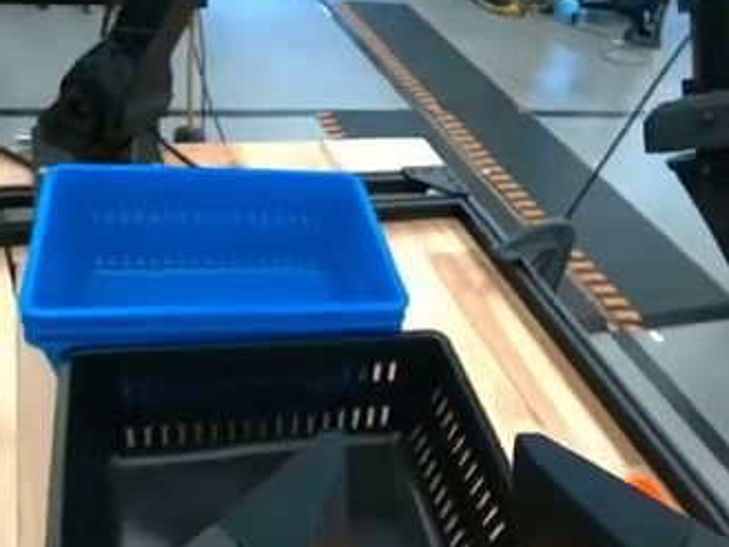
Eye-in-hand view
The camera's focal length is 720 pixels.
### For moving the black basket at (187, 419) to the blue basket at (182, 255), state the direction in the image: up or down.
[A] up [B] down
[A]

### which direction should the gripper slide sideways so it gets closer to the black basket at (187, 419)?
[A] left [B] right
[A]

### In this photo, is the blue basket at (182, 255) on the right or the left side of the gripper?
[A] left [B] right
[A]

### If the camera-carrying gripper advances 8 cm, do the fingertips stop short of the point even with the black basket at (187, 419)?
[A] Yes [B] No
[A]

